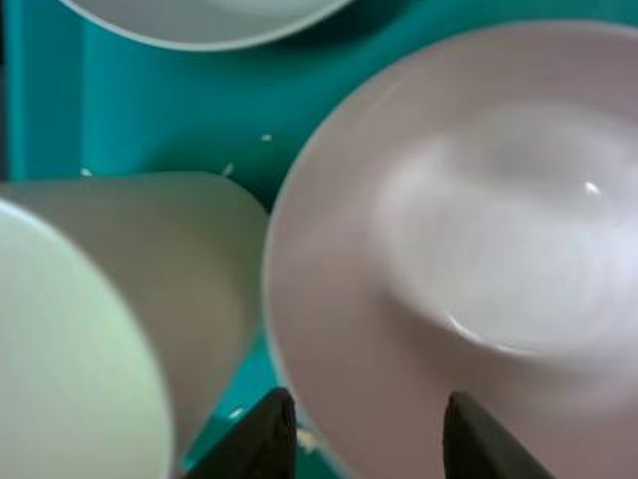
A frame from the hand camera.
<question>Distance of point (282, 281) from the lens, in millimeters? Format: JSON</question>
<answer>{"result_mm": 124}</answer>
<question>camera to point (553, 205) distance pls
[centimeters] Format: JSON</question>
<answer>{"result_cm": 13.0}</answer>
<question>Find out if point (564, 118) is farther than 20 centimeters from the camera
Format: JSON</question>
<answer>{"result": false}</answer>
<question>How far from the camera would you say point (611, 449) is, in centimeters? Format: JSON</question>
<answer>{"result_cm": 12.4}</answer>
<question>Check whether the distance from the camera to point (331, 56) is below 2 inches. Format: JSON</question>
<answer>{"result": false}</answer>
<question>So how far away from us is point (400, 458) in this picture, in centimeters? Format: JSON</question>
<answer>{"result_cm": 12.8}</answer>
